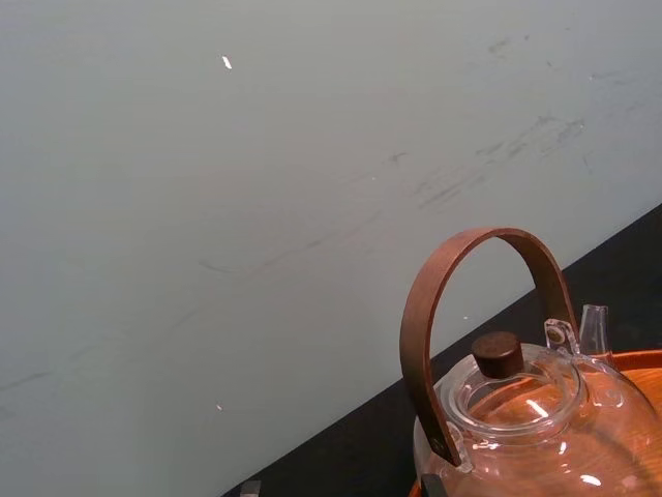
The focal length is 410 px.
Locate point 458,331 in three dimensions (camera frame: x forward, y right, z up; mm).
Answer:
(461, 139, -93)

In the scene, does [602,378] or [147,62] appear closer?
[602,378]

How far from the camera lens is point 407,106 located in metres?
0.414

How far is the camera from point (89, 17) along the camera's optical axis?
0.330 meters

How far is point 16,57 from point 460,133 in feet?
1.327

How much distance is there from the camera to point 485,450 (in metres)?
0.201

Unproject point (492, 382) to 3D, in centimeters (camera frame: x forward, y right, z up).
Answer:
(21.5, 8.3, -7.0)

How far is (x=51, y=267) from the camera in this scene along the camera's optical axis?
0.348 meters

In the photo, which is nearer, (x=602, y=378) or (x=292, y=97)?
(x=602, y=378)

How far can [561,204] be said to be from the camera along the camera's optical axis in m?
0.491

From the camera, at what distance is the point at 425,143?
42.6 cm

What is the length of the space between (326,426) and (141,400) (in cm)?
18.6

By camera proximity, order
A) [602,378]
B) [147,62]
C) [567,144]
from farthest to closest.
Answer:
[567,144] > [147,62] > [602,378]

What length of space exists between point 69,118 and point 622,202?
619 millimetres

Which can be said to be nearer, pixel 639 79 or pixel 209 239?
pixel 209 239

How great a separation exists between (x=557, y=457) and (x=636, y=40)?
0.532 meters

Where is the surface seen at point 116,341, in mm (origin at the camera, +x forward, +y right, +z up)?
(369, -198, -84)

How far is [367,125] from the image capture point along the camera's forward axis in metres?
0.404

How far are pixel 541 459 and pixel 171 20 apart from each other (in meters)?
0.405

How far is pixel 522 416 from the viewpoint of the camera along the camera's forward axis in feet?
0.668

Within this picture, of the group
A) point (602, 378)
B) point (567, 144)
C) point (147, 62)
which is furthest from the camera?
point (567, 144)

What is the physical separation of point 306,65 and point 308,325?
9.82 inches

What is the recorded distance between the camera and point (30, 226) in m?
0.340
